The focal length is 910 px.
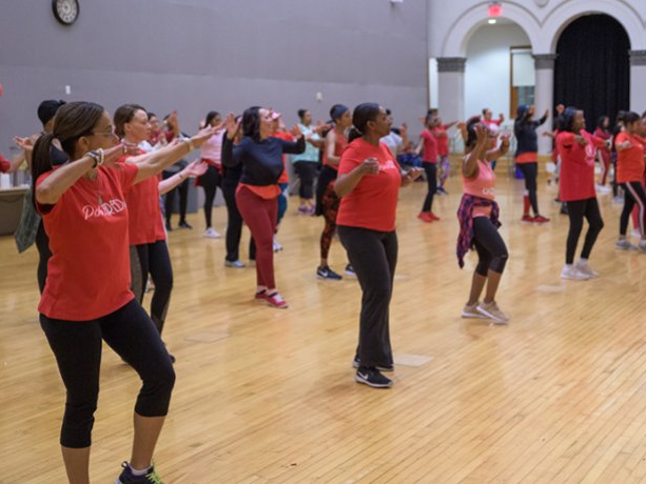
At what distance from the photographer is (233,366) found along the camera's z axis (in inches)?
226

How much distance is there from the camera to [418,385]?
5265mm

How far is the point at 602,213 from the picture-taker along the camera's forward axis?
13.8 metres

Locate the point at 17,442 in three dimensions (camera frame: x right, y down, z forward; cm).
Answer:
(-147, 96, 438)

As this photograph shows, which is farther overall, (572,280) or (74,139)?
(572,280)

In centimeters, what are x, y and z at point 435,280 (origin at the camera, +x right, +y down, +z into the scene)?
(107, 36, 864)

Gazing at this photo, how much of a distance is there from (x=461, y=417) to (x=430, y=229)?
25.5ft

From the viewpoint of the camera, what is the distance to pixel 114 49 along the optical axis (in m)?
13.6

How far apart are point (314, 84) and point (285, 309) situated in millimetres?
11314

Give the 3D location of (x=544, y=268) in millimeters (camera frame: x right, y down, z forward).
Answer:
(2208, 268, 9131)

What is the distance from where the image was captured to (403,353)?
603cm

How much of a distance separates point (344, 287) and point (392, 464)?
4396mm

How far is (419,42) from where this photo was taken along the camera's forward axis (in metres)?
21.8

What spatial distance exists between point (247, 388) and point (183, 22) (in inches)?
423

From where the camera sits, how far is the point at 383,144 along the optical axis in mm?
5452

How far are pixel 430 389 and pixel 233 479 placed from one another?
1639 millimetres

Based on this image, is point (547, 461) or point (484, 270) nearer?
point (547, 461)

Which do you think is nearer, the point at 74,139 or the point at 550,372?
the point at 74,139

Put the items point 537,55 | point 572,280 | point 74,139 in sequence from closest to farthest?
point 74,139 < point 572,280 < point 537,55

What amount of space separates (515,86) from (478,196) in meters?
18.9

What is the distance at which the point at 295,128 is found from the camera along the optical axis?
8.53m

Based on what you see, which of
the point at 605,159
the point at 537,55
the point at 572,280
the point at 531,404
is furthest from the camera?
the point at 537,55

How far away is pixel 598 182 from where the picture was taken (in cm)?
1835
